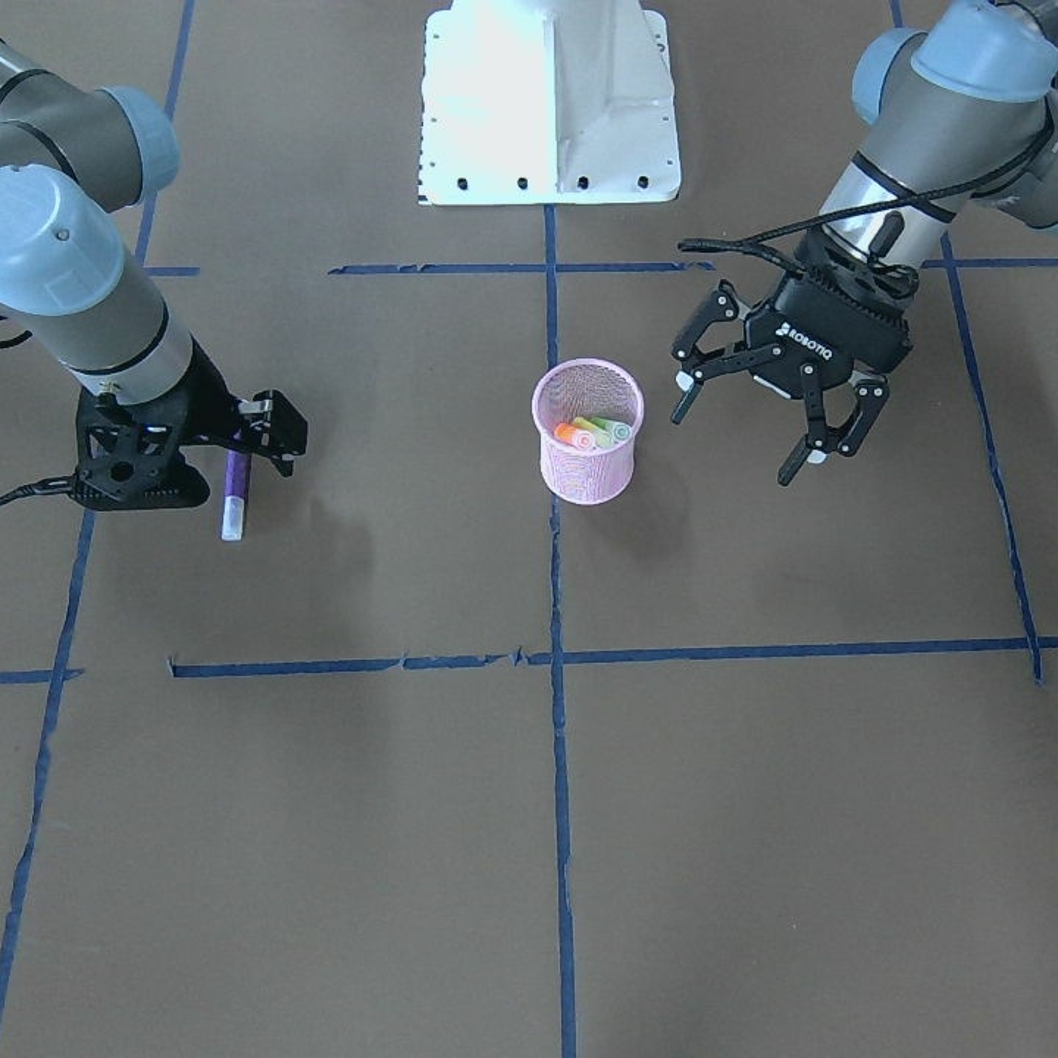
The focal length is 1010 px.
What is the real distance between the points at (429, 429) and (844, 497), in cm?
37.8
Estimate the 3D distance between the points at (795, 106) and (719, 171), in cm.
12.9
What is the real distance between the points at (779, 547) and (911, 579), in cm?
11.7
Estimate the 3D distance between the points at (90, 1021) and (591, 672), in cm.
43.3
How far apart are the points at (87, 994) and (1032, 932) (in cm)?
68.7
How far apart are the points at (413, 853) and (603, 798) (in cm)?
14.9
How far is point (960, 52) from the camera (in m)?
0.581
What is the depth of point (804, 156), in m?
1.070
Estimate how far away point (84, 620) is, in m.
0.832
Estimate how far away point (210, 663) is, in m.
0.821
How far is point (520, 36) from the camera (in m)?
0.936
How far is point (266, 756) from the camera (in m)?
0.790
